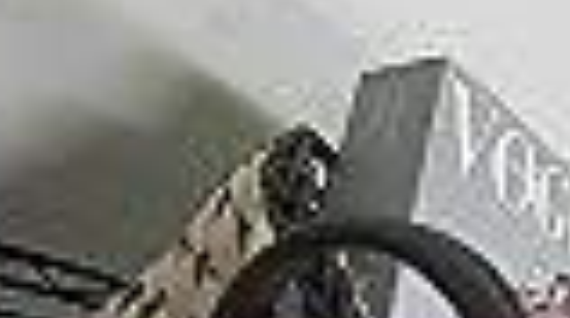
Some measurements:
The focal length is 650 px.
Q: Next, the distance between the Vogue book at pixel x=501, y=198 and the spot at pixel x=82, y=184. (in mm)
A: 250 millimeters
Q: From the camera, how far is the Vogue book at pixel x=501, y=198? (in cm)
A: 25.8 centimeters
